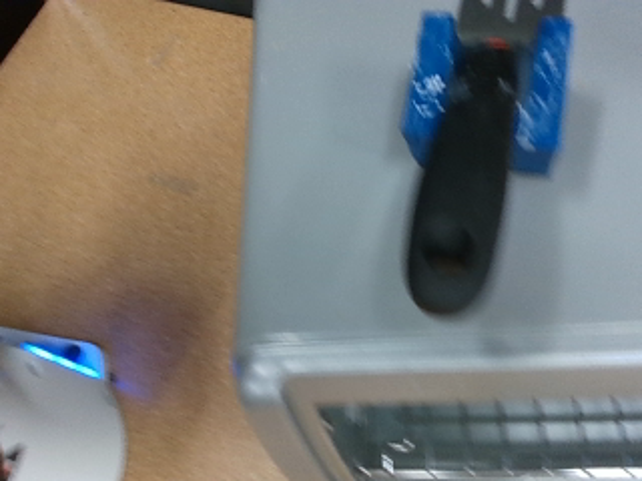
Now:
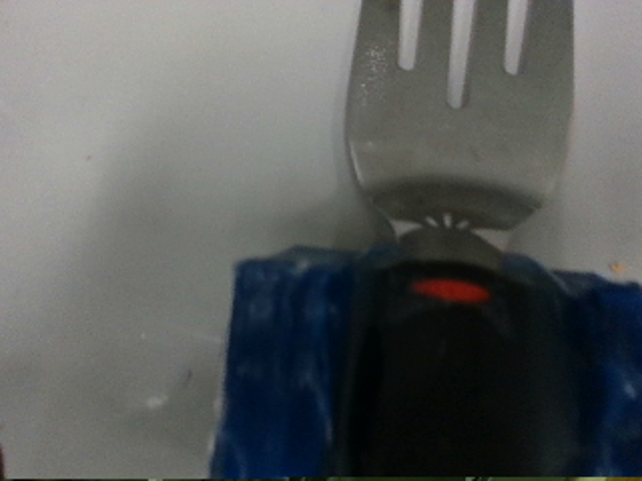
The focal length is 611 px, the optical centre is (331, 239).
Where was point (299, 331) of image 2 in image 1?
[452, 44]
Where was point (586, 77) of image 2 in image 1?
[582, 19]
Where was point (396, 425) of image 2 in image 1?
[482, 76]
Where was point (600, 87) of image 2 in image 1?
[589, 23]
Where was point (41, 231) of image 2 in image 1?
[319, 83]
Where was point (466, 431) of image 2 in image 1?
[505, 75]
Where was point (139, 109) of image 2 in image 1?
[366, 35]
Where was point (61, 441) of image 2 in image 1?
[327, 161]
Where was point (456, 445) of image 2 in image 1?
[501, 78]
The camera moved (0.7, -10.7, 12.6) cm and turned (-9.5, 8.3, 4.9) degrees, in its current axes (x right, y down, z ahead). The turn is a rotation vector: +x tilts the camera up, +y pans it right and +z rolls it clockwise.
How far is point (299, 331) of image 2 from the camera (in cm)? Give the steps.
Match in image 1: (452, 44)
Lens distortion: small
Corrected for the turn = (452, 44) rotated by (9.5, -8.3, -4.9) degrees = (345, -77)
Shift in y = -77 − 331 = -408 px
Pixels from centre = -77 − 239 = -316 px
Depth = (focal length × move down − pixels from centre × move ahead) / shift = (611 × (-10.7) − (-316) × 12.6) / (-408) = (-6537.7 − (-3981.6)) / (-408) = -2556.1 / (-408) = 6.3 cm
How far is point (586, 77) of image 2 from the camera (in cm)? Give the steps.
Match in image 1: (582, 19)
Lens distortion: small
Corrected for the turn = (582, 19) rotated by (9.5, -8.3, -4.9) degrees = (475, -108)
Shift in y = -108 − 77 = -185 px
Pixels from centre = -108 − 239 = -347 px
Depth = (focal length × move down − pixels from centre × move ahead) / shift = (611 × (-10.7) − (-347) × 12.6) / (-185) = (-6537.7 − (-4372.2)) / (-185) = -2165.5 / (-185) = 11.7 cm
